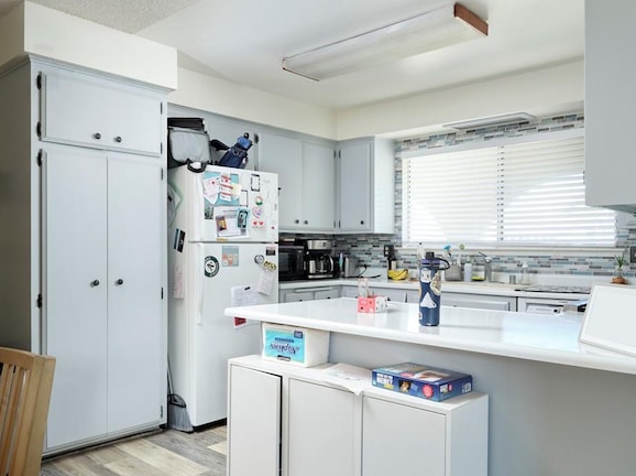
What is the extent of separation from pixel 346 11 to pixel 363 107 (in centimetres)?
210

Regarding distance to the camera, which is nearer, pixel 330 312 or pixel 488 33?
pixel 330 312

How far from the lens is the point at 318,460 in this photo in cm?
205

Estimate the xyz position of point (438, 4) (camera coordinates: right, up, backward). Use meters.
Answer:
(0.66, 1.28, -3.01)

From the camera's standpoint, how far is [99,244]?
3.27m

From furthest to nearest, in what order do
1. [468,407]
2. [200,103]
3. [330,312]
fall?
1. [200,103]
2. [330,312]
3. [468,407]

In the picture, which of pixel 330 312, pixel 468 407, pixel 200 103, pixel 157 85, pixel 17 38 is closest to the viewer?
pixel 468 407

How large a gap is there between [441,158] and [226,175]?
224 centimetres

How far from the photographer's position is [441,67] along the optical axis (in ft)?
13.3

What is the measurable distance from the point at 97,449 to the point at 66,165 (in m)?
1.69

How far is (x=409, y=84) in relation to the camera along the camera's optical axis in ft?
14.6

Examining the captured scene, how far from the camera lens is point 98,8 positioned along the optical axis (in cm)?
307

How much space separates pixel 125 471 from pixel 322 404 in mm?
1520

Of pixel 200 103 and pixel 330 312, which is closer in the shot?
pixel 330 312

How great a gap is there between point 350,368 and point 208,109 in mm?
2720

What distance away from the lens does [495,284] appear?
437cm

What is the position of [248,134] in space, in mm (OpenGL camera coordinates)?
(-571, 840, -4469)

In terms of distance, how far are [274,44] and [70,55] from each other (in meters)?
1.24

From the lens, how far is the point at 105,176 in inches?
130

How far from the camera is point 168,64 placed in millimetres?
3608

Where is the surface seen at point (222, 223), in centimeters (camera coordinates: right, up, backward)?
(-65, 10, -371)

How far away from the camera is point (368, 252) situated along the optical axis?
5551 mm

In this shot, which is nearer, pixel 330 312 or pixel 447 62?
pixel 330 312
